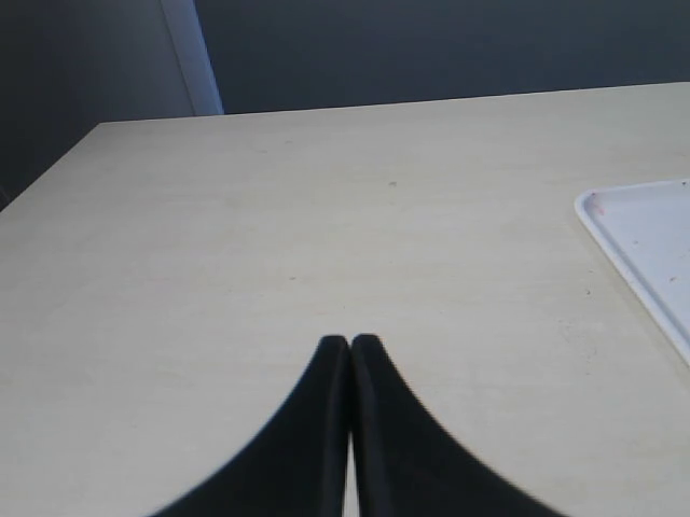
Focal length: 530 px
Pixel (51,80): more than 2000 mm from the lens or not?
no
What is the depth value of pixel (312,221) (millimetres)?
about 481 mm
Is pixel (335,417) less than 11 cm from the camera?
yes
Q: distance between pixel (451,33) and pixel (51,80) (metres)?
about 0.687 m
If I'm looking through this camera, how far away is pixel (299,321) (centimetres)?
about 37.7 cm
